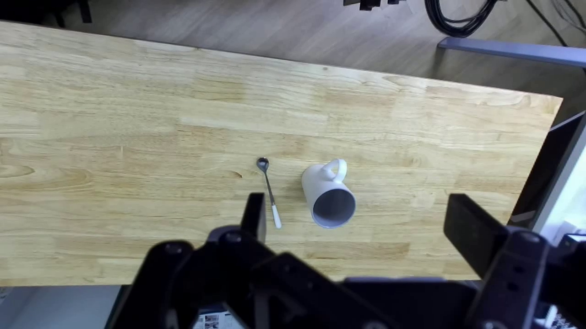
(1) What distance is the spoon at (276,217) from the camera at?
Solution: Maybe 73.0 cm.
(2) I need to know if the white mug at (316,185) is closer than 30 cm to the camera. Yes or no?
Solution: No
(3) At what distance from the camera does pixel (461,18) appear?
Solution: Pixel (461,18) sits about 133.5 cm away.
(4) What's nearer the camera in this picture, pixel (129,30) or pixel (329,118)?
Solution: Going with pixel (329,118).
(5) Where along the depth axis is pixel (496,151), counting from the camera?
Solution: Approximately 77.5 cm.
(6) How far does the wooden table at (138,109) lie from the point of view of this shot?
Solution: I'd say 59.6 cm.
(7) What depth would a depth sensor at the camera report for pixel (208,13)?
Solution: Maybe 122.1 cm.
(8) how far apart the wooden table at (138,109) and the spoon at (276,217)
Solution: Around 34.6 cm, point to point.
